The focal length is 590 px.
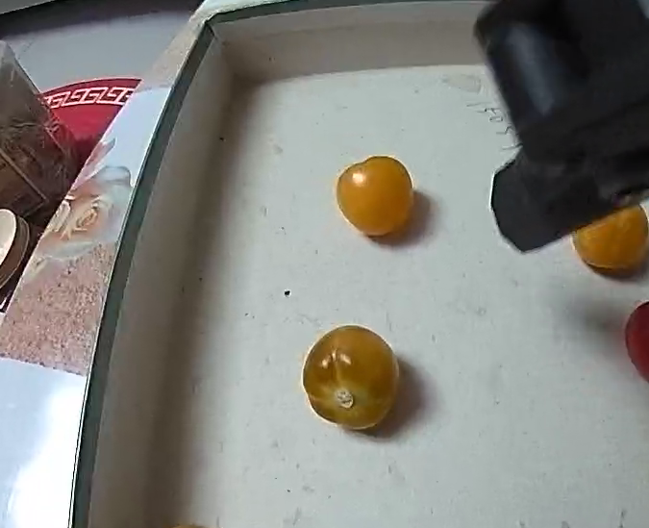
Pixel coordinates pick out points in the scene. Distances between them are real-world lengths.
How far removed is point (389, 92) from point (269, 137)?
0.146 feet

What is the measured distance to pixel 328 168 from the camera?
0.193 meters

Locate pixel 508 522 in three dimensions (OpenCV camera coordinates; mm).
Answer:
(42, 59, 123)

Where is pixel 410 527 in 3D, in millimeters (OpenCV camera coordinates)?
(19, 61, 128)

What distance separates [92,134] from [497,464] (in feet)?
1.798

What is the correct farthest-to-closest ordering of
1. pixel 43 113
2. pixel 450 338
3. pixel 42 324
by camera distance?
pixel 43 113 → pixel 42 324 → pixel 450 338

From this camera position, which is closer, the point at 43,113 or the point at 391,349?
the point at 391,349

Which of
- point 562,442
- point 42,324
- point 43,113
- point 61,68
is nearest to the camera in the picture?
point 562,442

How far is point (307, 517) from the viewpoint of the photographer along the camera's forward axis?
134mm

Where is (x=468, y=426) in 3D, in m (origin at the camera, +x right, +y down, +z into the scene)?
(0.035, 0.039, 0.137)

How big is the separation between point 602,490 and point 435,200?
0.096 metres

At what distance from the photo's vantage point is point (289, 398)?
0.499ft

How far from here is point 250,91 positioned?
8.93 inches

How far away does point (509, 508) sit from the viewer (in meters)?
0.124

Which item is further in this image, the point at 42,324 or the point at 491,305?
the point at 42,324

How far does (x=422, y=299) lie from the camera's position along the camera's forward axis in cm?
15.9

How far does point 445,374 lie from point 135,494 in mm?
85

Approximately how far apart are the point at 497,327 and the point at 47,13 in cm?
189.3

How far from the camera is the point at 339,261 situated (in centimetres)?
17.2

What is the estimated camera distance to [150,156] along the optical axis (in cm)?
17.2

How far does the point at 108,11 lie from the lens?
1.452 metres

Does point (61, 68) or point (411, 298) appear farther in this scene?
point (61, 68)

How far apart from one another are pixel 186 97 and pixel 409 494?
0.143 meters
